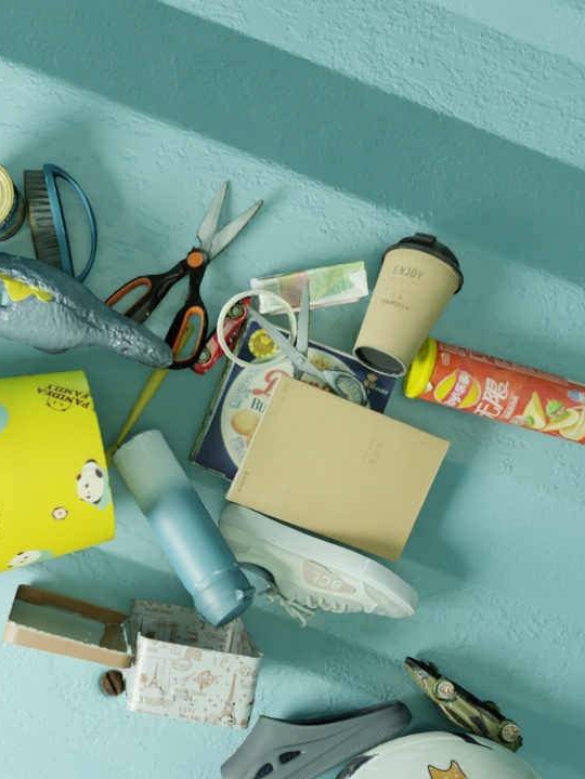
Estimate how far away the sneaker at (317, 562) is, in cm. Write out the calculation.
Opposite edges: (217, 524), (417, 605)
Real size parallel to the image plane ≈ 23.9 cm
Size in the image = √((417 − 217)² + (605 − 524)²) = 216 px
Focal length ≈ 990 px
Distance = focal length × real size / size in the image = 990 × 23.9 / 216 = 109.5 cm
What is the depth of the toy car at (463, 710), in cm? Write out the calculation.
Opposite edges: (405, 666), (522, 740)
Real size parallel to the image plane ≈ 15.7 cm
Size in the image = √((522 − 405)² + (740 − 666)²) = 138 px
Distance = focal length × real size / size in the image = 990 × 15.7 / 138 = 112.6 cm
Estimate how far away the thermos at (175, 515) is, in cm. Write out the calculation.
Opposite edges: (130, 439), (237, 618)
Real size parallel to the image plane ≈ 22.5 cm
Size in the image = √((237 − 130)² + (618 − 439)²) = 209 px
Distance = focal length × real size / size in the image = 990 × 22.5 / 209 = 106.6 cm
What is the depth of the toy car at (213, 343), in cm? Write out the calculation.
Opposite edges: (246, 305), (195, 373)
Real size parallel to the image plane ≈ 9.5 cm
Size in the image = √((246 − 195)² + (373 − 305)²) = 85 px
Distance = focal length × real size / size in the image = 990 × 9.5 / 85 = 110.6 cm
